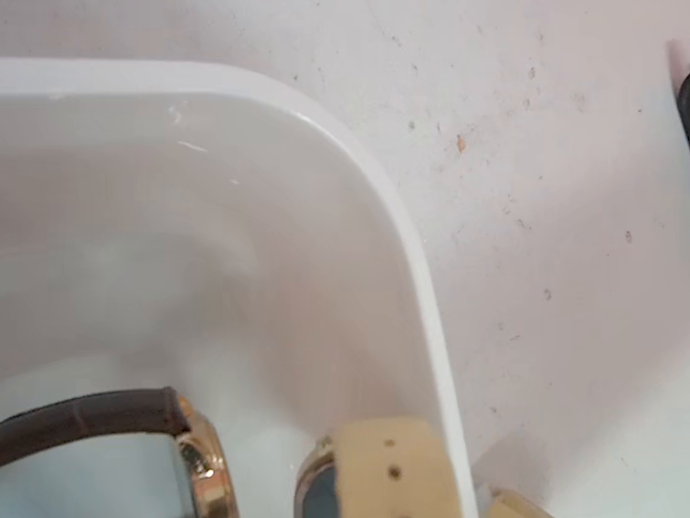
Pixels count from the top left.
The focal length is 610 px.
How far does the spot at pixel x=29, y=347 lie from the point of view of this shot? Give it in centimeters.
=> 15 centimeters
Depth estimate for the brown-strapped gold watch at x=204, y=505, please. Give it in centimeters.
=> 15 centimeters
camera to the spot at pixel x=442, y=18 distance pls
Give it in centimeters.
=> 24 centimeters
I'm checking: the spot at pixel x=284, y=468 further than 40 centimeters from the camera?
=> No
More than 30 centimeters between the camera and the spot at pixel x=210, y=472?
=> No
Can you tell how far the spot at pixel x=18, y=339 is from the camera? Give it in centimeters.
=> 15 centimeters
